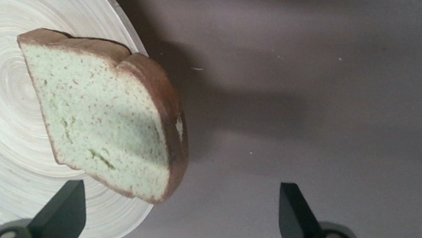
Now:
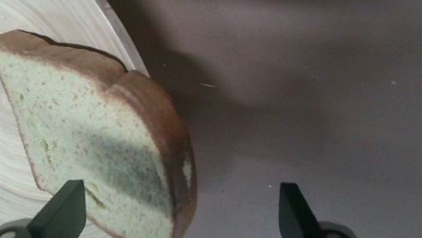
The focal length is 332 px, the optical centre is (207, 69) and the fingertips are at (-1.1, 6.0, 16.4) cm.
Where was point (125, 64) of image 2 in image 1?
[130, 49]
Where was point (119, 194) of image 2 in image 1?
[126, 153]
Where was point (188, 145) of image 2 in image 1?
[180, 107]
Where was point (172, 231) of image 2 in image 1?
[169, 177]
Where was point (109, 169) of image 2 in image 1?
[119, 133]
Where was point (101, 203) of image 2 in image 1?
[111, 165]
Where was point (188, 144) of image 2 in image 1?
[180, 107]
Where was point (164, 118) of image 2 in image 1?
[161, 86]
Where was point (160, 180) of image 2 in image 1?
[159, 134]
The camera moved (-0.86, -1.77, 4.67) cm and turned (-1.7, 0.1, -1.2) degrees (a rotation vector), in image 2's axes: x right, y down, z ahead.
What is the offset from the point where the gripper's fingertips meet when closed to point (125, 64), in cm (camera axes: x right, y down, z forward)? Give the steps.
Match in image 1: (130, 49)
Lens distortion: small
Corrected for the turn = (130, 49) rotated by (1.7, -0.1, 1.2) degrees = (130, 37)
Shift in y = 37 - 64 = -27 px
Pixels from centre = 37 - 69 = -32 px
Depth = (focal length * move down - pixels from centre * move ahead) / shift = (332 * (-1.77) - (-32) * 4.67) / (-27) = (-587.64 - (-149.44)) / (-27) = -438.2 / (-27) = 16.2 cm
Right of the camera = (x - centre x) * depth / focal length = (125 - 207) * 16.2 / 332 = -4.0 cm
Down from the camera = (y - centre y) * depth / focal length = (64 - 69) * 16.2 / 332 = -0.2 cm
Offset = (right, down, depth) - fingertips = (-4.0, -0.2, 16.2) - (-1.1, 6.0, 16.4) = (-2.9, -6.2, -0.2) cm
Would closing now pinch that exact spot? no
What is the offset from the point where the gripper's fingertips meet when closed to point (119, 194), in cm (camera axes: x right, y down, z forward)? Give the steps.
Match in image 1: (126, 153)
Lens distortion: small
Corrected for the turn = (126, 153) rotated by (1.7, -0.1, 1.2) degrees = (124, 141)
Shift in y = 141 - 194 = -53 px
Pixels from centre = 141 - 69 = 72 px
Depth = (focal length * move down - pixels from centre * move ahead) / shift = (332 * (-1.77) - 72 * 4.67) / (-53) = (-587.64 - 336.24) / (-53) = -923.88 / (-53) = 17.4 cm
Right of the camera = (x - centre x) * depth / focal length = (119 - 207) * 17.4 / 332 = -4.6 cm
Down from the camera = (y - centre y) * depth / focal length = (194 - 69) * 17.4 / 332 = 6.6 cm
Offset = (right, down, depth) - fingertips = (-4.6, 6.6, 17.4) - (-1.1, 6.0, 16.4) = (-3.5, 0.6, 1.0) cm
Would closing now pinch that exact spot? maybe
